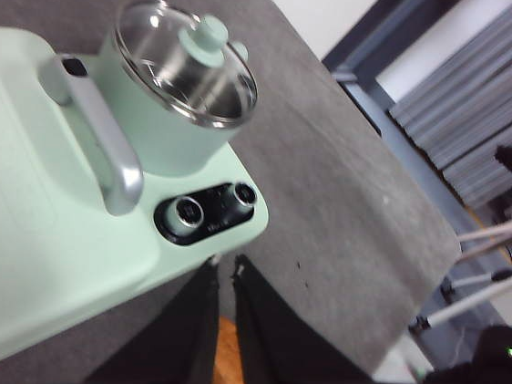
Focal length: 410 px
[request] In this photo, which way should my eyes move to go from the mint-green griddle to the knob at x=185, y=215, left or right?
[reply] Right.
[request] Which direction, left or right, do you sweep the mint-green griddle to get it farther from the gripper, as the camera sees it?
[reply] Left.
